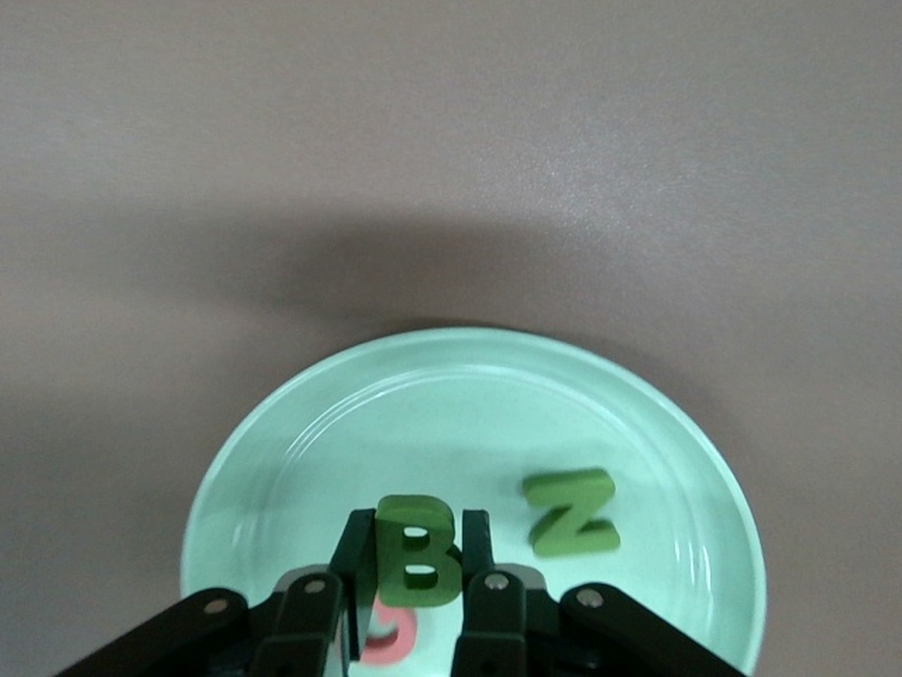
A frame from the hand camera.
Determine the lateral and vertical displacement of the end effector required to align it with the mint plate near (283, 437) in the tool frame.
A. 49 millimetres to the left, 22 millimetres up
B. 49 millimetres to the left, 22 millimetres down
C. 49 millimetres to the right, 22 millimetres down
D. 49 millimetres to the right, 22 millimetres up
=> A.
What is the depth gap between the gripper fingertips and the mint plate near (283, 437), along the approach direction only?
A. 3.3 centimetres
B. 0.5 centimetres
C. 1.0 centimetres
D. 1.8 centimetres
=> A.
